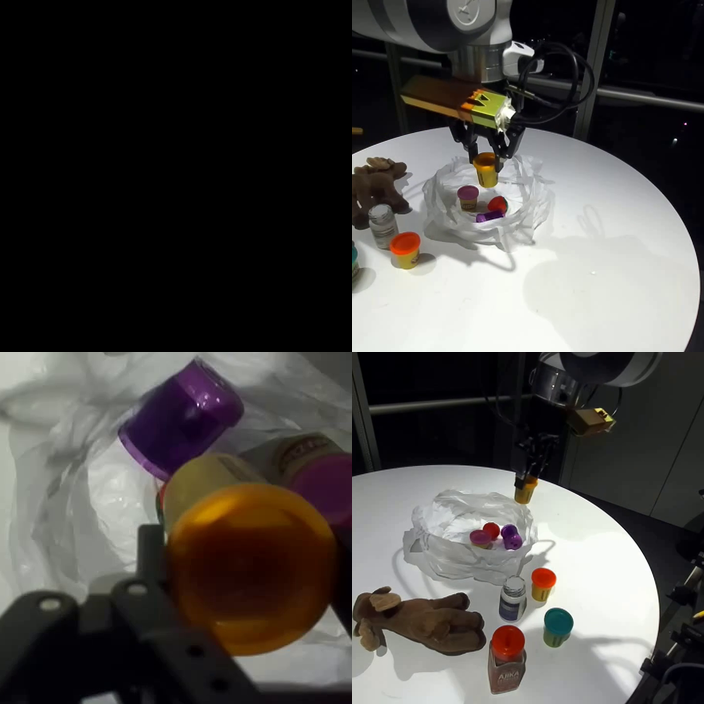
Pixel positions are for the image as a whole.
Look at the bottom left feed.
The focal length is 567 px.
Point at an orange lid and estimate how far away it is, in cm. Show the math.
Pixel: (251, 571)
Opposite edges: (190, 508), (316, 622)
Size in the image = √((316 - 190)² + (622 - 508)²) = 170 px
Actual size ≈ 4.7 cm
Distance = focal length · actual size / size in the image = 567 · 4.7 / 170 = 15.7 cm
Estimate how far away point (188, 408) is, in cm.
29.6
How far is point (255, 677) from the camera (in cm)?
41.1
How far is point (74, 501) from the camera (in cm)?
35.2
